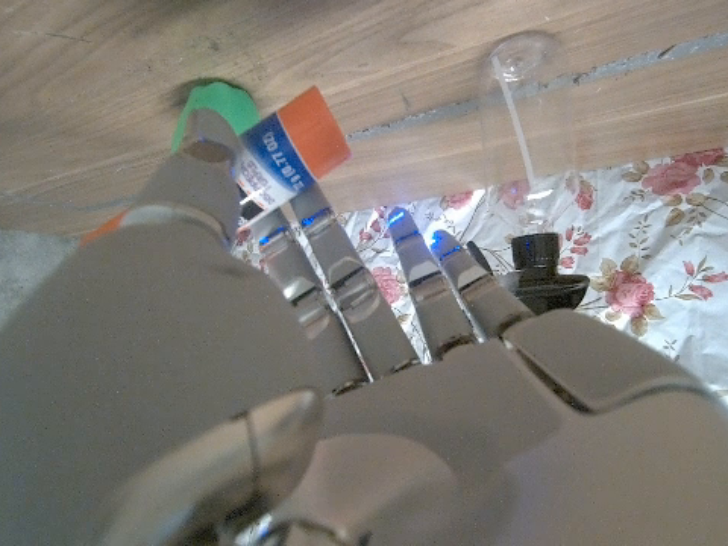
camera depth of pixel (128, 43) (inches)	8.8
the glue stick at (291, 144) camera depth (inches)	5.0
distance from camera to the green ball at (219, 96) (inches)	10.1
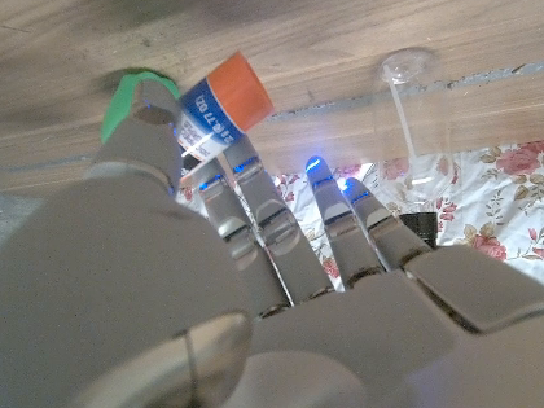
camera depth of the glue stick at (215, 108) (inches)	4.9
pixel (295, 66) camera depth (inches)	9.9
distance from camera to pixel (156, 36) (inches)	8.8
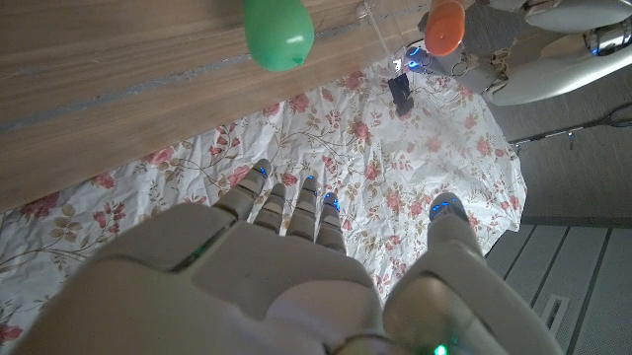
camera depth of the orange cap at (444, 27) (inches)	6.2
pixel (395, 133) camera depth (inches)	29.3
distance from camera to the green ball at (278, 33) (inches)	8.0
